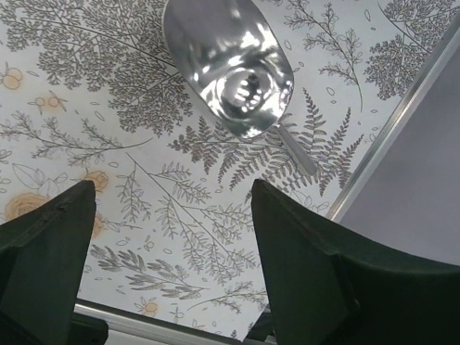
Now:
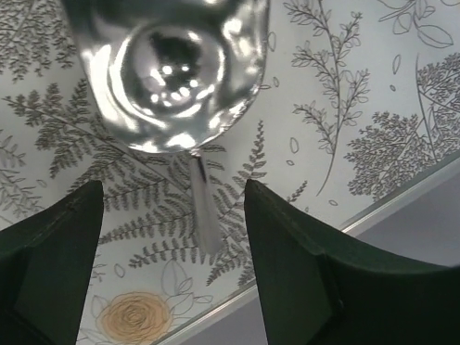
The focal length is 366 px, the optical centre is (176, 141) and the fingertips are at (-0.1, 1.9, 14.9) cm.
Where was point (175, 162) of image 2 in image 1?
[268, 134]
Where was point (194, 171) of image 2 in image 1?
[280, 134]
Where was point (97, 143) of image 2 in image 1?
[222, 144]
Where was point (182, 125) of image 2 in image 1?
[262, 115]
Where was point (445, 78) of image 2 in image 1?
[404, 4]
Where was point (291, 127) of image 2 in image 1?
[323, 82]
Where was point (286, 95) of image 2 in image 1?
[310, 67]
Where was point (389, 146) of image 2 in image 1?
[391, 61]
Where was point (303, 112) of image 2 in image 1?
[326, 71]
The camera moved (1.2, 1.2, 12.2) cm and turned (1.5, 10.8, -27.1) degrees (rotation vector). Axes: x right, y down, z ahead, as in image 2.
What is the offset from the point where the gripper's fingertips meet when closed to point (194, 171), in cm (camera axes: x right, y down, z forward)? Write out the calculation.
Match in image 1: (280, 134)
Lens distortion: small
With the camera's turn undone = (280, 134) rotated by (-1.5, -10.8, 27.1) degrees = (201, 174)
Disparity in x = 201 - 194 = 7 px, too small to triangulate
Depth by eye ≈ 17.0 cm
Right of the camera = (x - centre x) × depth / focal length = (194 - 176) × 17.0 / 366 = 0.8 cm
Down from the camera = (y - centre y) × depth / focal length = (171 - 141) × 17.0 / 366 = 1.4 cm
From the fingertips = (right, down, depth) - fingertips = (0.8, 1.4, 17.0) - (-0.1, 1.9, 14.9) = (0.9, -0.5, 2.1) cm
Between the fingers? no
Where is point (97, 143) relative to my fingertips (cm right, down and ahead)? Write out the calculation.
Match in image 1: (222, 144)
Lens distortion: small
With the camera's turn undone = (222, 144) rotated by (-1.5, -10.8, 27.1) degrees = (147, 158)
Disparity in x = 147 - 97 = 50 px
Pixels from centre = 147 - 176 = -29 px
Depth = (focal length × move right - pixels from centre × move ahead) / disparity = (366 × 1.2 - (-29) × 12.2) / 50 = (439.2 - (-353.8)) / 50 = 793 / 50 = 15.9 cm
Right of the camera = (x - centre x) × depth / focal length = (97 - 176) × 15.9 / 366 = -3.4 cm
Down from the camera = (y - centre y) × depth / focal length = (143 - 141) × 15.9 / 366 = 0.1 cm
From the fingertips = (right, down, depth) - fingertips = (-3.4, 0.1, 15.9) - (-0.1, 1.9, 14.9) = (-3.3, -1.8, 1.0) cm
Between the fingers? no
